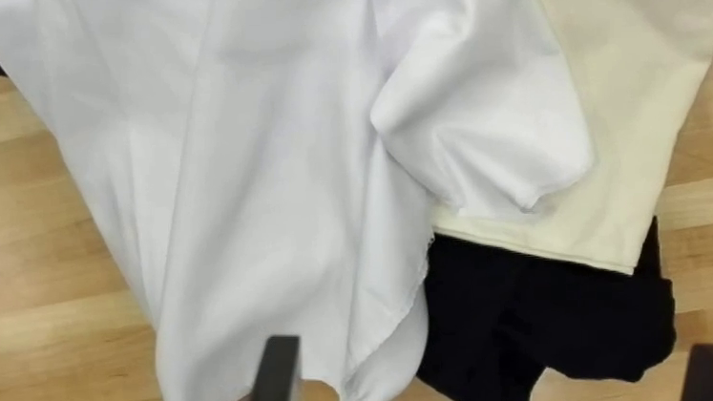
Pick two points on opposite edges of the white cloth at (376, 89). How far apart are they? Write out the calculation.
Real size ≈ 25.6 cm
Endpoints: (100, 231), (539, 7)
Apparent size = √((539 − 100)² + (231 − 7)²) = 493 px
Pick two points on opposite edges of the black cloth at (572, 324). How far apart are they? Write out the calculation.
Real size ≈ 13.3 cm
Endpoints: (429, 334), (672, 318)
Apparent size = √((672 − 429)² + (334 − 318)²) = 244 px
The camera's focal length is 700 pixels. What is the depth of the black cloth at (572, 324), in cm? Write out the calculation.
Depth = focal length × real size ÷ apparent size = 700 × 13.3 ÷ 244 = 38.2 cm
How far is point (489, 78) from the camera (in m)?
0.32
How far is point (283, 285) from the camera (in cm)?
37.3
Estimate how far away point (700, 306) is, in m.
0.41
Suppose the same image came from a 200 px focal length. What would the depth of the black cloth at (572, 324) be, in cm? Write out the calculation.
Depth = focal length × real size ÷ apparent size = 200 × 13.3 ÷ 244 = 10.9 cm
